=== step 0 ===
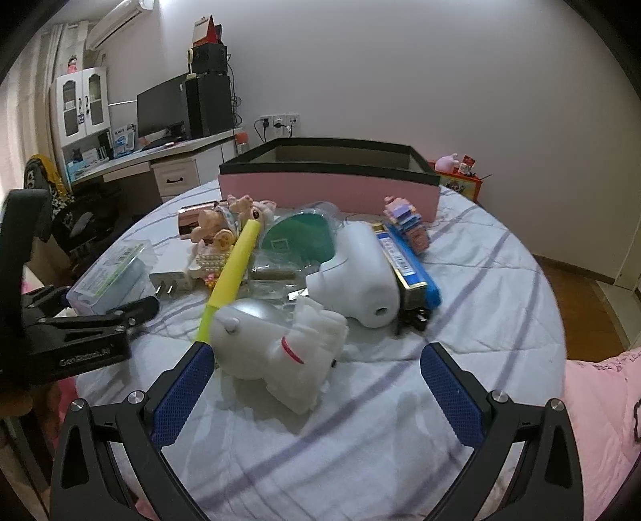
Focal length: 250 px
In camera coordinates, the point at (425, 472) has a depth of 7.6cm.
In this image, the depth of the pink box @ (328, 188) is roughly 27.4cm.
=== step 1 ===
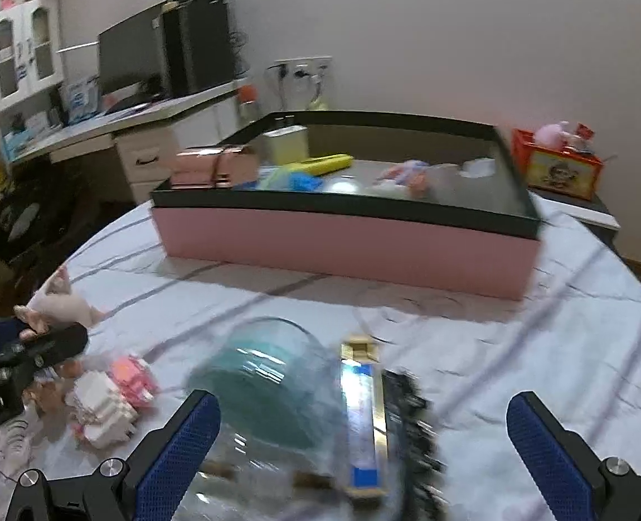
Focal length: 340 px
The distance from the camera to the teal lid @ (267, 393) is 11.4cm.
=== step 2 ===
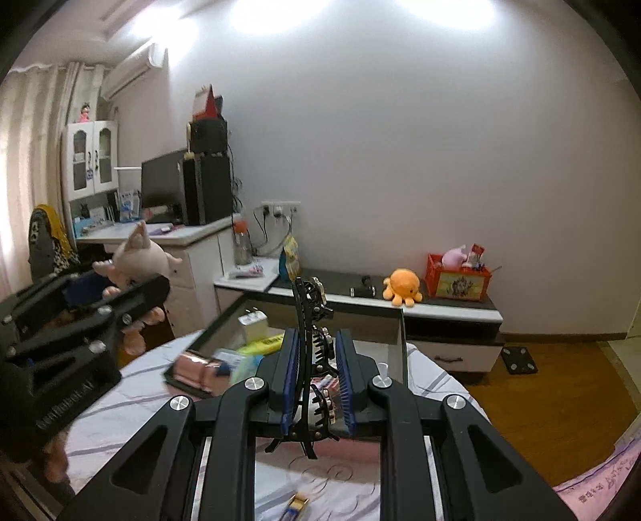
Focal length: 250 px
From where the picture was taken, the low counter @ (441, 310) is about 100.0cm away.
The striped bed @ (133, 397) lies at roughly 24.2cm from the camera.
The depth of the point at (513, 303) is 119.7cm.
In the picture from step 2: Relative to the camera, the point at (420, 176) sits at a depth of 111.3cm.
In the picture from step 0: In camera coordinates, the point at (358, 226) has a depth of 15.7cm.
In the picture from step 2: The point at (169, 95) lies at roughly 123.3cm from the camera.
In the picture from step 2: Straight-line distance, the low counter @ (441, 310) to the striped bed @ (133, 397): 111.6cm.
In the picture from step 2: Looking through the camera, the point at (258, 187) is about 135.6cm away.
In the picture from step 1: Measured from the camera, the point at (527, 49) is 91.4cm away.
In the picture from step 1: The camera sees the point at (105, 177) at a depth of 202.3cm.
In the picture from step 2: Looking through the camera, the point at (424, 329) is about 102.4cm away.
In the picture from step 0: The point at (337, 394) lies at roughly 11.5cm from the camera.
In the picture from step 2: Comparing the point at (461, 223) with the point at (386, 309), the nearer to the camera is the point at (386, 309).
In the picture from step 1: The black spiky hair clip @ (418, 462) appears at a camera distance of 11.5cm.
